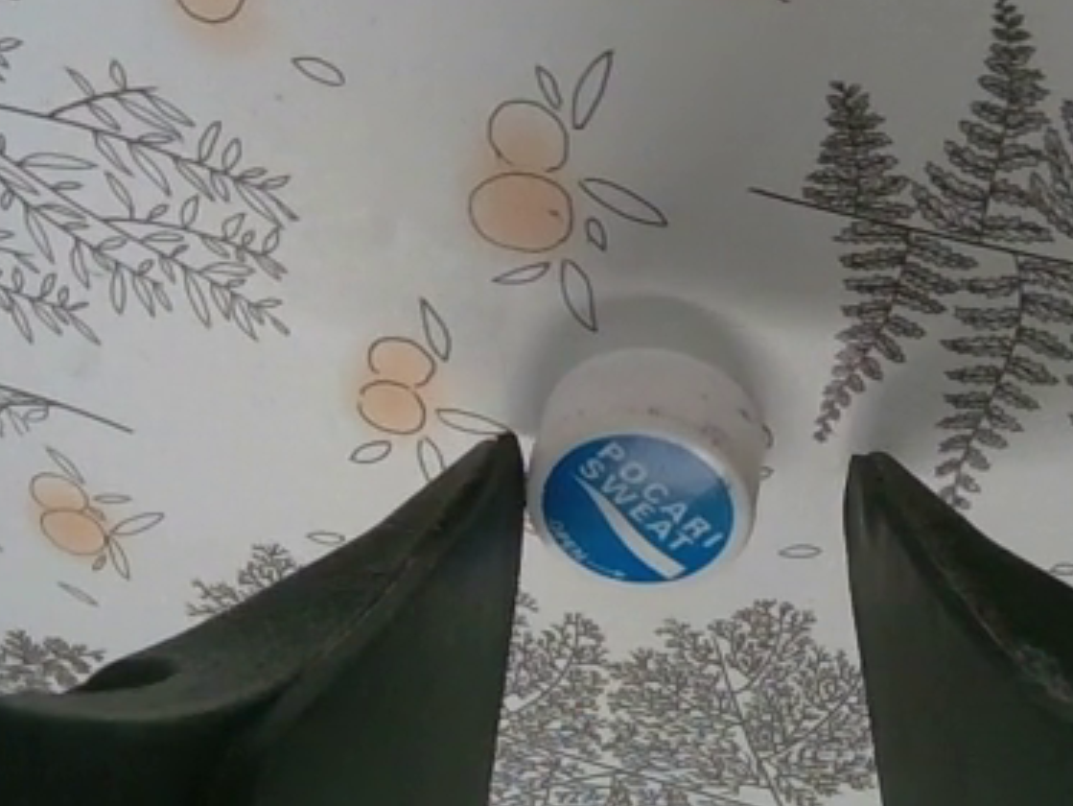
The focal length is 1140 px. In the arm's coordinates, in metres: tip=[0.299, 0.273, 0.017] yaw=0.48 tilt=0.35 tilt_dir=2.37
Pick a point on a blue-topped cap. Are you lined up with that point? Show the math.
Blue-topped cap: pixel (648, 479)
Going straight down, the gripper lands at: (682, 469)
Offset right in the picture ≈ -0.002 m
Offset up in the picture ≈ 0.007 m
Picture right, in the arm's axes = (cos(yaw), sin(yaw)) = (cos(0.48), sin(0.48)) = (0.887, 0.462)
Picture up, in the arm's axes = (-sin(yaw), cos(yaw)) = (-0.462, 0.887)
Move = offset right * picture right + offset up * picture up = -0.002 * (0.887, 0.462) + 0.007 * (-0.462, 0.887) = (-0.005, 0.005) m
Goal = tip + move = (0.299, 0.273) + (-0.005, 0.005) = (0.294, 0.278) m
Length of the move = sqrt((-0.005)^2 + 0.005^2) = 0.007 m
Lined up (within 0.02 m)? 0.007 < 0.02, so yes
